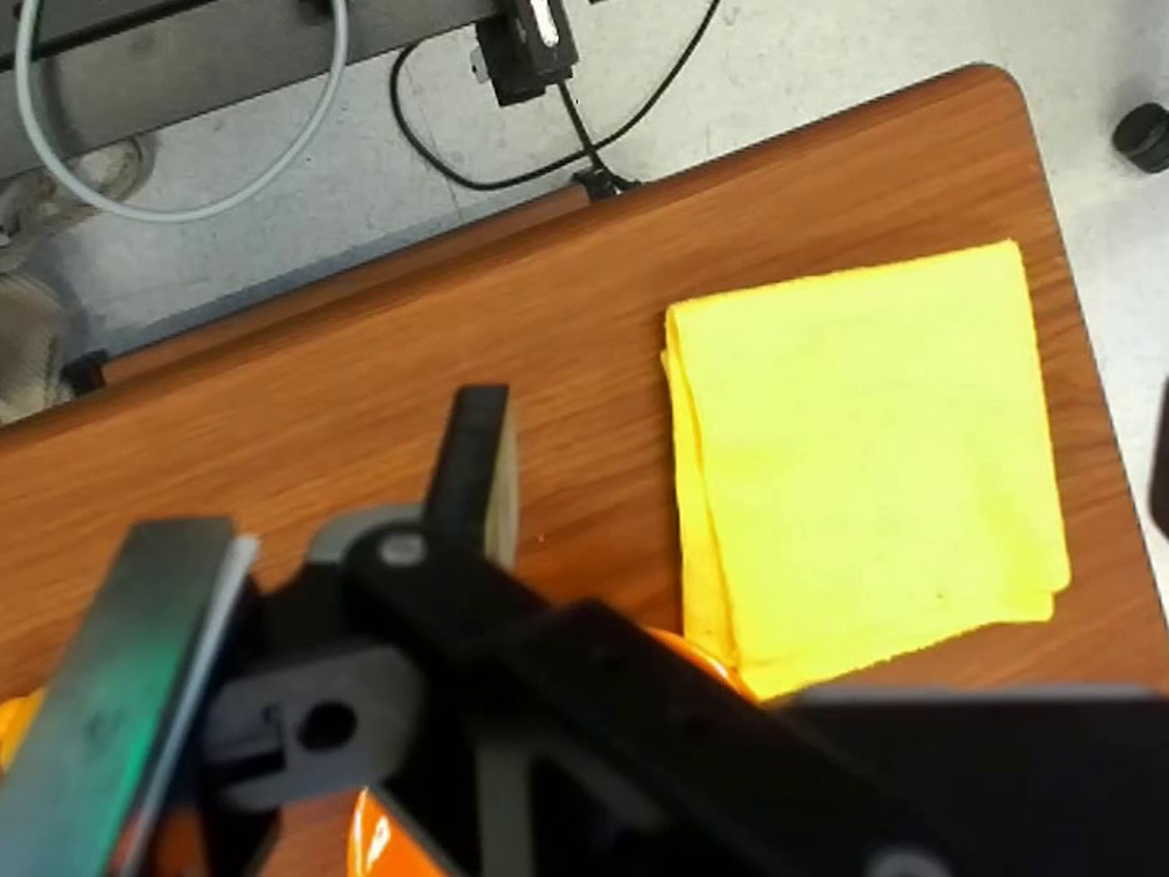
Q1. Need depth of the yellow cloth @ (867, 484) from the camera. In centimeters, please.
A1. It's 46.5cm away.

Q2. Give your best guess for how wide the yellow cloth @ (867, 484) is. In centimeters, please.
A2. I'd put it at 15.1cm.

